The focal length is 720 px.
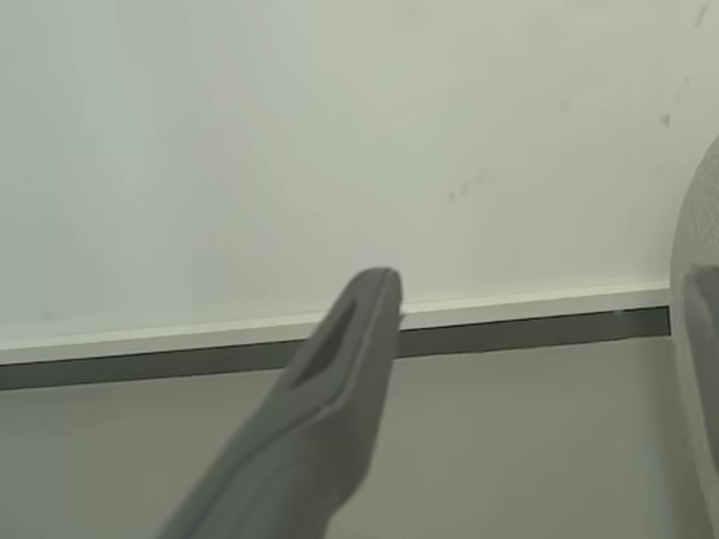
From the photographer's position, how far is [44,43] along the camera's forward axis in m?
0.698

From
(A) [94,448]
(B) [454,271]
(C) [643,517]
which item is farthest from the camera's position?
(A) [94,448]

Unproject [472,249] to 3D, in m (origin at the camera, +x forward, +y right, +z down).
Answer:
(0.711, 0.111, -0.020)

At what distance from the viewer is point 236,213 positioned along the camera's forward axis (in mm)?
751

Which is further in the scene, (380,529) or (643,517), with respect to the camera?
(380,529)

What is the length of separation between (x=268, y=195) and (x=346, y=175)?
0.081 m

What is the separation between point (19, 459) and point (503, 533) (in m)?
0.530

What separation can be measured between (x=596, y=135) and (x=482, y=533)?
0.367 meters

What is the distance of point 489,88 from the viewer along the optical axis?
0.617 meters

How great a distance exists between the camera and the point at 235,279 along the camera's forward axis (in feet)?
2.617

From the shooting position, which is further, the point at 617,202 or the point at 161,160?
the point at 161,160

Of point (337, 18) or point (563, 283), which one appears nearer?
point (337, 18)

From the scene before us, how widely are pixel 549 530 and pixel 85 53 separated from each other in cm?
57.4

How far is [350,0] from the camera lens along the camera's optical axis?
60.7 centimetres

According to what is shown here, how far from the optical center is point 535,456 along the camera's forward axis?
0.649 m

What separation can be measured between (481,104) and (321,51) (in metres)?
0.142

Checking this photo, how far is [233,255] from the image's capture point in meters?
0.780

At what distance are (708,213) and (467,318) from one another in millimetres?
350

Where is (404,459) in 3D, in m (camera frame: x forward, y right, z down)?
(0.697, 0.044, 0.183)

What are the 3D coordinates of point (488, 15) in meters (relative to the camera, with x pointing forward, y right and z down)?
(0.582, 0.104, -0.212)

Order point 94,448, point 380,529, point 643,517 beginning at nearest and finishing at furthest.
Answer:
1. point 643,517
2. point 380,529
3. point 94,448

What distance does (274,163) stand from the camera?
709 mm

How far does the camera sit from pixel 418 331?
77.8 centimetres
